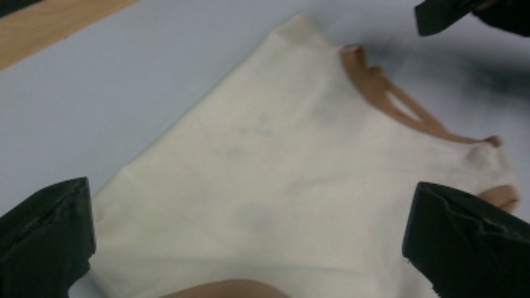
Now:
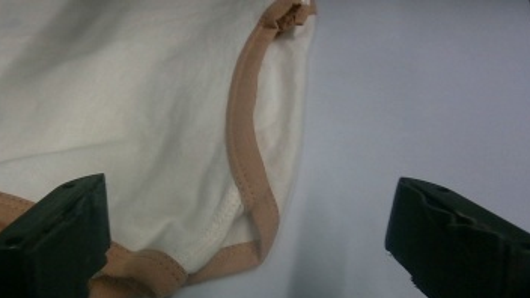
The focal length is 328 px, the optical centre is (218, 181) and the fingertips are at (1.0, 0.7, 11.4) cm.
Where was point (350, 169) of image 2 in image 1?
out of view
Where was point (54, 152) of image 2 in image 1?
[314, 268]
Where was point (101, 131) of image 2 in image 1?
[347, 260]
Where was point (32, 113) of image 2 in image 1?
[290, 224]
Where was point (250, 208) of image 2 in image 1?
out of view
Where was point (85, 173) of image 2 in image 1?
out of view
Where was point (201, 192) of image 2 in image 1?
out of view
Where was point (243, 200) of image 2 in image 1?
out of view
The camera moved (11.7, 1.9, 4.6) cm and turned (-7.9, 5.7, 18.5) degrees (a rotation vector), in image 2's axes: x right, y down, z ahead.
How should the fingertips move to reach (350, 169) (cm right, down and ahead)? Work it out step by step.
In image 1: out of view, so can't triangulate
Depth by eye ≈ 14.5 cm
Right of the camera = (x - centre x) · depth / focal length = (350 - 218) · 14.5 / 328 = 5.8 cm
Down from the camera = (y - centre y) · depth / focal length = (169 - 181) · 14.5 / 328 = -0.5 cm
From the fingertips = (right, down, depth) - fingertips = (5.8, -0.5, 14.5) - (1.0, 0.7, 11.4) = (4.8, -1.2, 3.1) cm
Between the fingers? no
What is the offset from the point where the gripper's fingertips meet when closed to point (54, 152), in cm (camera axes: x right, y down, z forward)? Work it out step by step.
In image 1: (314, 268)
Lens distortion: small
With the camera's turn undone = (314, 268) rotated by (7.9, -5.7, -18.5) degrees = (293, 192)
Shift in x = 293 - 54 = 239 px
Pixels from centre = 293 - 218 = 75 px
Depth = (focal length · move right - pixels from centre · move ahead) / shift = (328 · 11.7 - 75 · 4.6) / 239 = (3837.6 - 345) / 239 = 3492.6 / 239 = 14.6 cm
Right of the camera = (x - centre x) · depth / focal length = (54 - 218) · 14.6 / 328 = -7.3 cm
Down from the camera = (y - centre y) · depth / focal length = (152 - 181) · 14.6 / 328 = -1.3 cm
From the fingertips = (right, down, depth) - fingertips = (-7.3, -1.3, 14.6) - (1.0, 0.7, 11.4) = (-8.3, -2.0, 3.2) cm
Between the fingers? no
